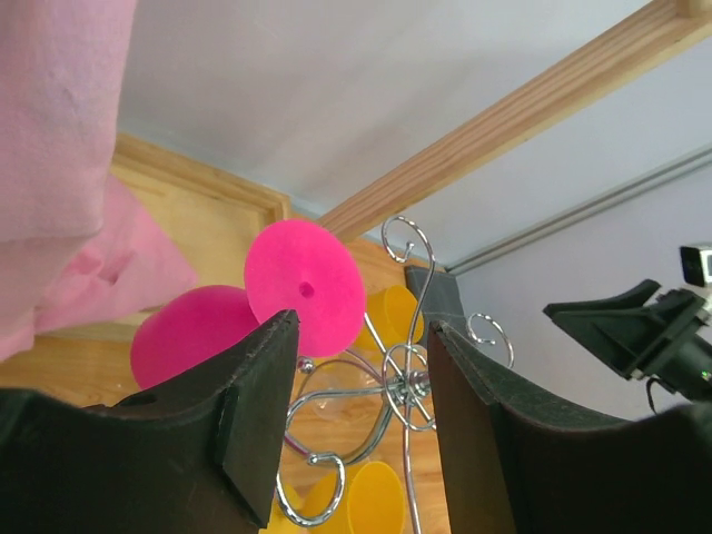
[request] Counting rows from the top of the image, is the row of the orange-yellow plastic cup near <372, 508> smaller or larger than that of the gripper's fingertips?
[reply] larger
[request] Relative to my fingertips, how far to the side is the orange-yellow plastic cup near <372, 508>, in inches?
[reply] 0.4 inches to the right
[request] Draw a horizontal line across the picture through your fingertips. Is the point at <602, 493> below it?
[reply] yes
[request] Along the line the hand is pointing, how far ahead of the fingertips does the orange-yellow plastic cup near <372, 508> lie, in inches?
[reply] 0.8 inches
